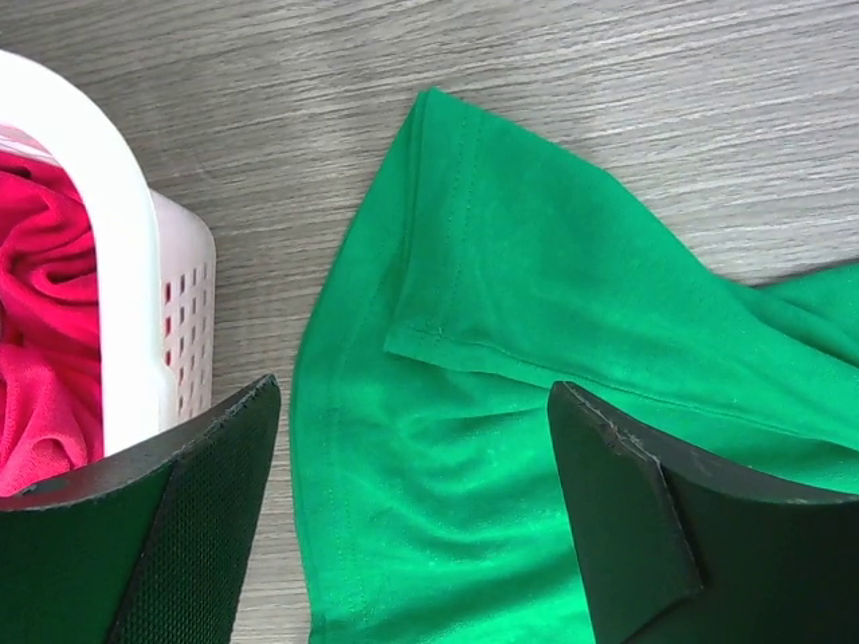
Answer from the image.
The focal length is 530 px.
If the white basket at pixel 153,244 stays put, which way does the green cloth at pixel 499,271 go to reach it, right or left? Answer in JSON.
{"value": "left"}

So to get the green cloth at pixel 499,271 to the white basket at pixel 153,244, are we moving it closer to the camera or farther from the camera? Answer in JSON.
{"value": "closer"}

